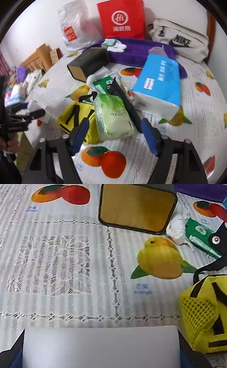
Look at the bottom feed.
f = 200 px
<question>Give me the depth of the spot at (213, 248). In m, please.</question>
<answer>Its depth is about 0.230m.</answer>
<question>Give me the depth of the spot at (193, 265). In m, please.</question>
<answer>Its depth is about 0.213m.</answer>
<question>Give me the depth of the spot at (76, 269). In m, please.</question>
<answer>Its depth is about 0.186m.</answer>
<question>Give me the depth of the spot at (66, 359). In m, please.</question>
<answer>Its depth is about 0.090m.</answer>
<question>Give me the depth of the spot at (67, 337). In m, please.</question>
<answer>Its depth is about 0.096m.</answer>
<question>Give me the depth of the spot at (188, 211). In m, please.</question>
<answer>Its depth is about 0.276m.</answer>
